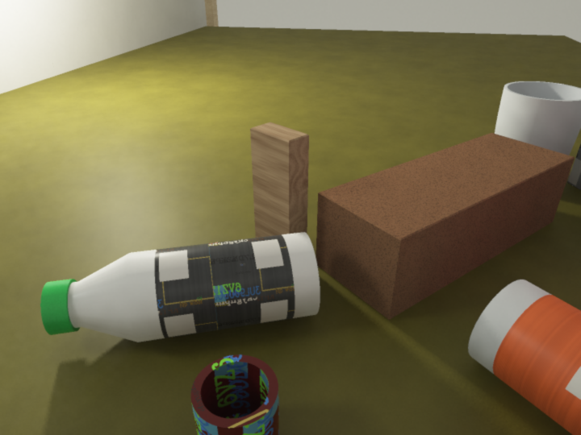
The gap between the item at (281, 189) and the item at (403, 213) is 0.7 cm.
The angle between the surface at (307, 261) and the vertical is 53°.
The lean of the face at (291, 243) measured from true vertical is 85°.
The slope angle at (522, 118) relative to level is 89°.
